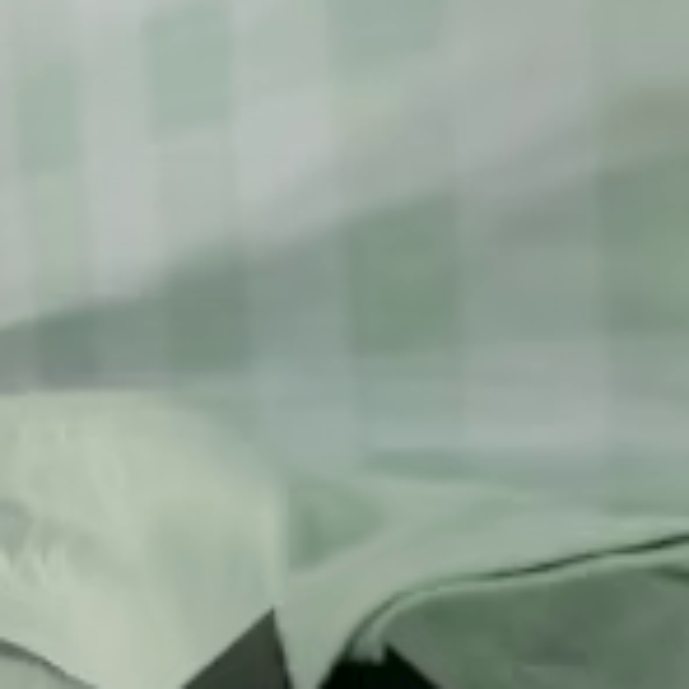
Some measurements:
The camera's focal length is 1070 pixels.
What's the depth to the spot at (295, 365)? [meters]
0.318 meters
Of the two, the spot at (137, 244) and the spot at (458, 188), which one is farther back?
The spot at (137, 244)
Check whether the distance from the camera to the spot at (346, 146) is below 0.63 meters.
Yes
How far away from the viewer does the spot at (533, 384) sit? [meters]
0.265 meters
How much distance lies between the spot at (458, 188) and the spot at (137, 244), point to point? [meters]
0.130 meters
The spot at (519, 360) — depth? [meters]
0.268 meters
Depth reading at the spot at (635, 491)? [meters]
0.248 meters
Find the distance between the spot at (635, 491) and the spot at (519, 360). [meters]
0.043 meters
